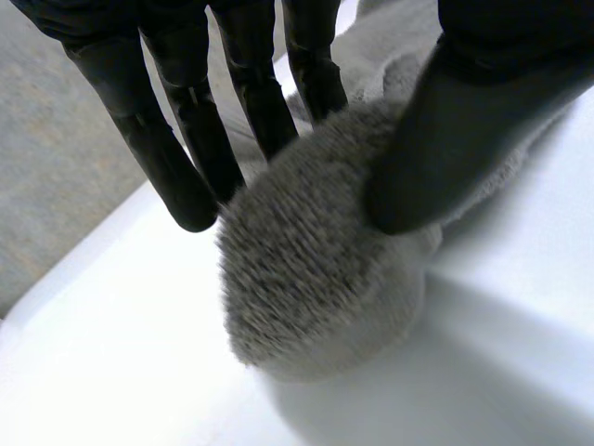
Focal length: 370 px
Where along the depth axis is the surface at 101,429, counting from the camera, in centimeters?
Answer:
Roughly 24.2 cm from the viewpoint.
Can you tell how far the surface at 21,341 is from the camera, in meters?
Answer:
About 0.435 m from the camera.
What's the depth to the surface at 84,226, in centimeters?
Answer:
Maybe 60.5 cm.
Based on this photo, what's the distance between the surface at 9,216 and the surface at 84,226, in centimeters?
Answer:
Around 10.1 cm.
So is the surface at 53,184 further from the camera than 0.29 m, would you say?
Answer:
Yes
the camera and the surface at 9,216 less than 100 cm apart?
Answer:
Yes
